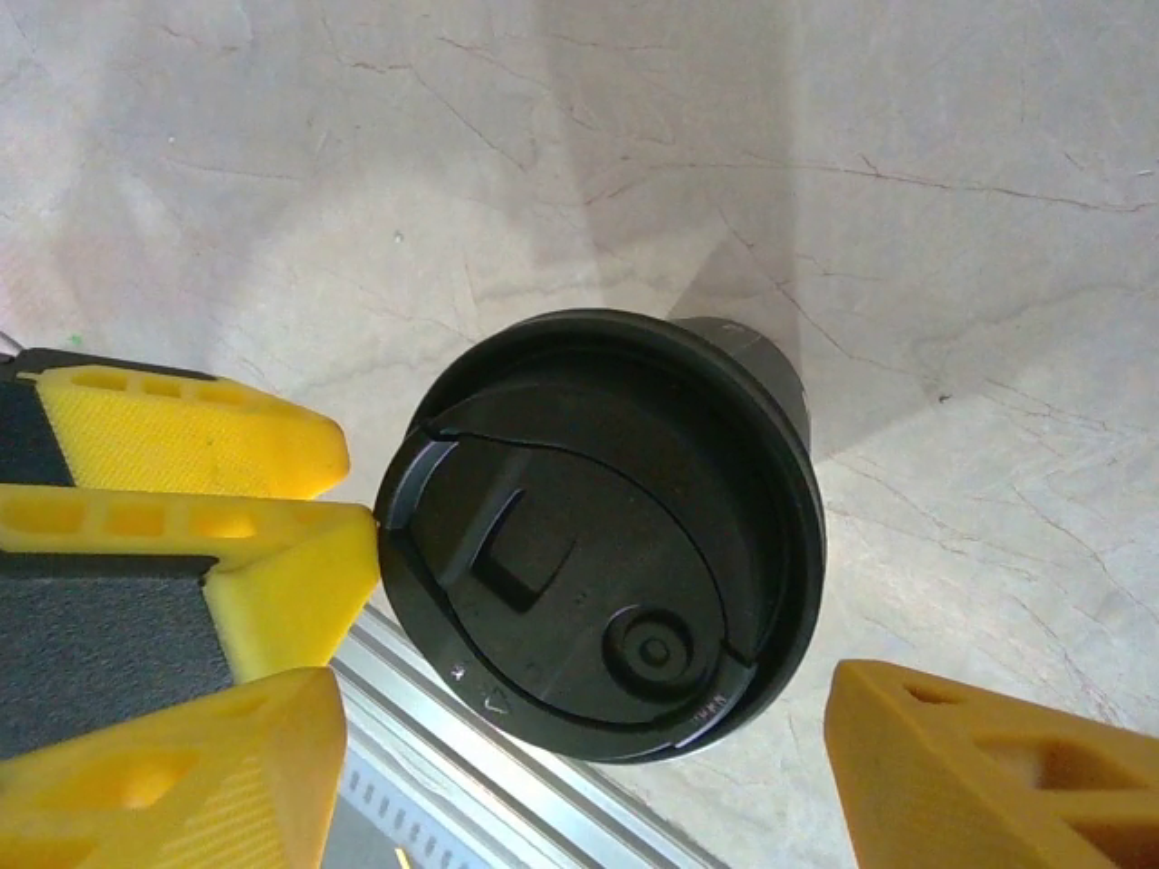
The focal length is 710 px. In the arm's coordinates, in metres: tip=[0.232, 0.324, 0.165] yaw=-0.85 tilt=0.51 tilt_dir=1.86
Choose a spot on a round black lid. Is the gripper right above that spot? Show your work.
Round black lid: at (598, 562)
Spot straight below the gripper: (662, 607)
Gap right in the picture ≈ -0.012 m
Gap up in the picture ≈ 0.006 m
Picture right, in the arm's axes = (cos(yaw), sin(yaw)) = (cos(-0.85), sin(-0.85)) = (0.660, -0.751)
Picture up, in the arm's axes = (-sin(yaw), cos(yaw)) = (0.751, 0.660)
Move = gap right * picture right + gap up * picture up = -0.012 * (0.660, -0.751) + 0.006 * (0.751, 0.660) = (-0.003, 0.013) m
New position = tip + move = (0.232, 0.324) + (-0.003, 0.013) = (0.229, 0.337) m
Distance to move = sqrt((-0.003)^2 + 0.013^2) = 0.013 m
Lined up (within 0.02 m)? 0.013 < 0.02, so yes
